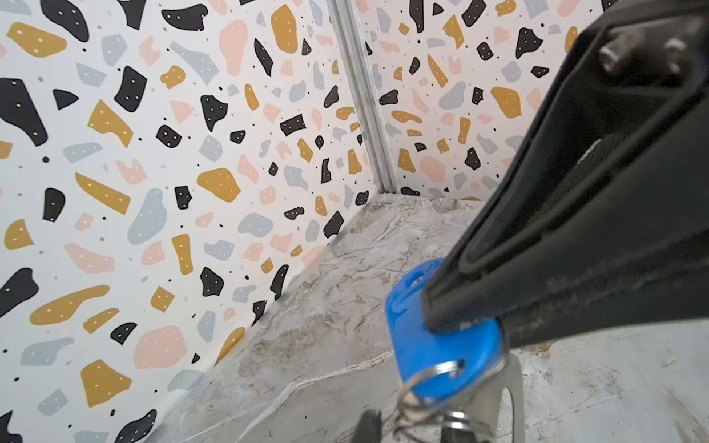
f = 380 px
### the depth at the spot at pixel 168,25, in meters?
0.494 meters

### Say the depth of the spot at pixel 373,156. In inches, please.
32.2 inches

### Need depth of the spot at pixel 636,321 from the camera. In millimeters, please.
61 millimeters

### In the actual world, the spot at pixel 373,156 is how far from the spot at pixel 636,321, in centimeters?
77.1 centimeters

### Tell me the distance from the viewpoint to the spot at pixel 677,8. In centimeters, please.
6.0 centimeters

